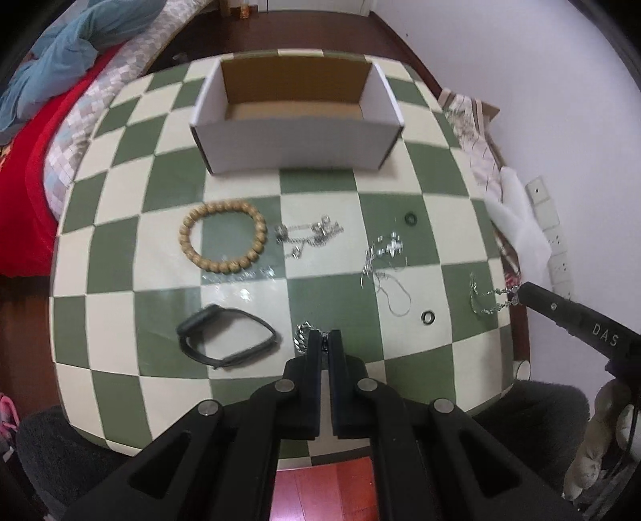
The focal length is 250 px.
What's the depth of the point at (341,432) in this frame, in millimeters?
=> 67
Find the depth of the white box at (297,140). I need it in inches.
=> 7.5
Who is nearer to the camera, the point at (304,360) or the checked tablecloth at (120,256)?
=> point at (304,360)
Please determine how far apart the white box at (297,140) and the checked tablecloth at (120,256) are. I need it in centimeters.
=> 20.7
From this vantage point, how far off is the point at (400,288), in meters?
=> 0.219
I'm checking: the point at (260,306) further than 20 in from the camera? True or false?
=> False.
